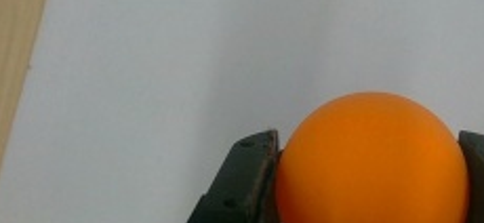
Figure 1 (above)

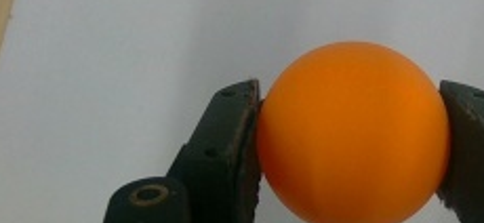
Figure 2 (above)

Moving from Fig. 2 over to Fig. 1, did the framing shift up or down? up
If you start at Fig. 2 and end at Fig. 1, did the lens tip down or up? up
